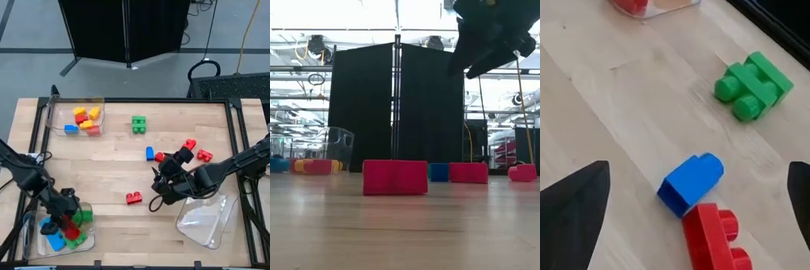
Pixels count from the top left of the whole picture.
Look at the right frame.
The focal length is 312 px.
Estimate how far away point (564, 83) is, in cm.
32.9
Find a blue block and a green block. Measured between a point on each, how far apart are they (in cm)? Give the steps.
Blue block: pixel (690, 180), depth ≈ 26.2 cm
Green block: pixel (752, 86), depth ≈ 35.3 cm
Offset in the image plane ≈ 11.7 cm
Depth offset = 35.3 − 26.2 = 9.1 cm
Distance = √(offset in the image plane² + depth offset²) = √(11.7² + 9.1²) = 14.8 cm
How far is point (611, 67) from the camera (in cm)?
35.9
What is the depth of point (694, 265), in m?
0.250
